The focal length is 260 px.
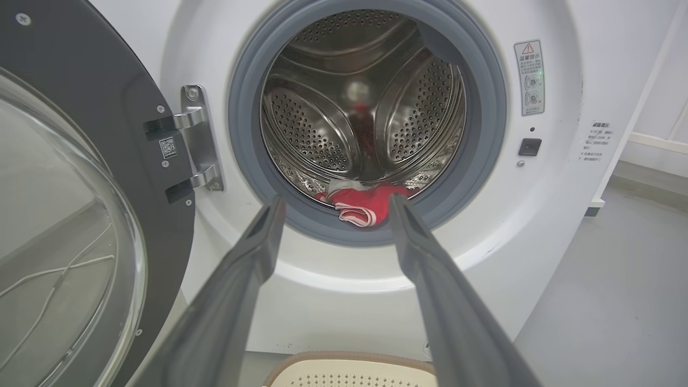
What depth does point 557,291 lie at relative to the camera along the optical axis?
0.712 m

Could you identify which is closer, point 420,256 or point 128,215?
point 420,256

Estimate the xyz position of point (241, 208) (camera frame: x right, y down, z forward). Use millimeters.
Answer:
(-149, 32, 394)

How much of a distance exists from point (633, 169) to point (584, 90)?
1.605 metres

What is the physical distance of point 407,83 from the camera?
66.2 centimetres

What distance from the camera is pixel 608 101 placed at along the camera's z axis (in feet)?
0.902

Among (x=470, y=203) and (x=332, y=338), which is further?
(x=332, y=338)

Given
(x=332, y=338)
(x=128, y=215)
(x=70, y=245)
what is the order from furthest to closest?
(x=332, y=338) → (x=70, y=245) → (x=128, y=215)

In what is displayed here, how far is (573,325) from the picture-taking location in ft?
2.028

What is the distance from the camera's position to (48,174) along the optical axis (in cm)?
20.6

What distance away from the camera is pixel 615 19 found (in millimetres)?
238

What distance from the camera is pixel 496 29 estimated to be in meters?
0.268

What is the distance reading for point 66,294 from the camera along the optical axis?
0.234 m

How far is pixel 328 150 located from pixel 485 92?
0.508 metres

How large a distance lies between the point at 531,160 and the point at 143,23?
47.4 cm

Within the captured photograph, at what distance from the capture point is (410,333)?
0.485m

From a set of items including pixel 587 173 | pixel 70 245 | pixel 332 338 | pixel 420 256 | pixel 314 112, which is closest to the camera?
pixel 420 256

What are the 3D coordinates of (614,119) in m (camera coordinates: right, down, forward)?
(0.308, -0.077, 0.284)

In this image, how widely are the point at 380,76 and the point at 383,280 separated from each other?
48.1 cm

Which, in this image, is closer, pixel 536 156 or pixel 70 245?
pixel 70 245

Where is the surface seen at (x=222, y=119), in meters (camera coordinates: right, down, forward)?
(-0.150, -0.086, 0.333)

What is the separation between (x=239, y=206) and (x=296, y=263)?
0.432 ft

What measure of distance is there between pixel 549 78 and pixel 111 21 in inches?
18.79
